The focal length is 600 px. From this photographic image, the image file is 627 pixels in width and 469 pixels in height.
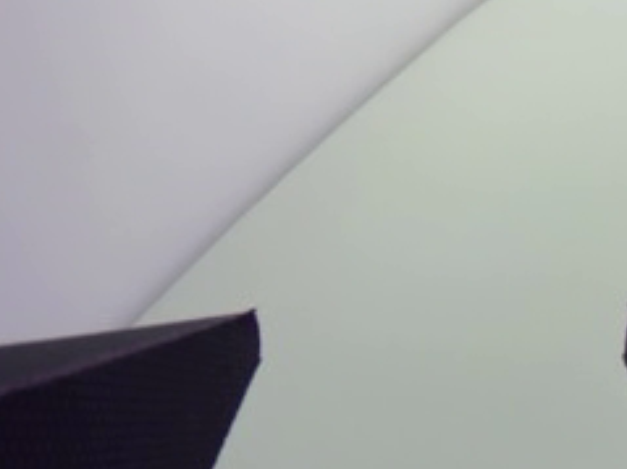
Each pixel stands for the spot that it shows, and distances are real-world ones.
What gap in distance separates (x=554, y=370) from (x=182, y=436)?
0.25 meters

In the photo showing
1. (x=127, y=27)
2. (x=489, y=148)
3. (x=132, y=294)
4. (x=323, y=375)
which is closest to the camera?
(x=323, y=375)

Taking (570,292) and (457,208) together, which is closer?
(570,292)

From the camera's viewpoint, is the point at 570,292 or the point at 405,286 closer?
the point at 570,292

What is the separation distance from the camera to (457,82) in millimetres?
659

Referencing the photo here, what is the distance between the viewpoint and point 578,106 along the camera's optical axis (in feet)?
1.54

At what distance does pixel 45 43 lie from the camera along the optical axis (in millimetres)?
619

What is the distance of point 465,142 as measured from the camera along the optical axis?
537 mm

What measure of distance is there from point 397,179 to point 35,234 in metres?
0.42

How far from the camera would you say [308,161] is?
0.75 m

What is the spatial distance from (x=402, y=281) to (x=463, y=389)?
12.7 centimetres

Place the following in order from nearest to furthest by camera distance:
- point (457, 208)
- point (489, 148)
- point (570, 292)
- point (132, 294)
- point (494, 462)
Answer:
1. point (494, 462)
2. point (570, 292)
3. point (457, 208)
4. point (489, 148)
5. point (132, 294)

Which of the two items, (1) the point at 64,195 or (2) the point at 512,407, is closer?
(2) the point at 512,407

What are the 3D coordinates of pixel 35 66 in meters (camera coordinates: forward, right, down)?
(0.619, -0.330, -0.180)

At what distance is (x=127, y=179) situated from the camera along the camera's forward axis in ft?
2.27

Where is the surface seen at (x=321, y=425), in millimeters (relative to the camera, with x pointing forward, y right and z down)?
(373, 1, 123)

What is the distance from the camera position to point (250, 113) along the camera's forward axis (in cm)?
75.0

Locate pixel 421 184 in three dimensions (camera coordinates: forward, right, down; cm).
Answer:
(53.1, 9.7, -4.5)

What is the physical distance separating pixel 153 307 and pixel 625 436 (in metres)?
0.57

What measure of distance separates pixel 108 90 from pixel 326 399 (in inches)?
18.20

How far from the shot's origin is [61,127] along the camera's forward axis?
646 millimetres

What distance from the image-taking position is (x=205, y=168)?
0.74m

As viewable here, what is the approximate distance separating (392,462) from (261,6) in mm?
599
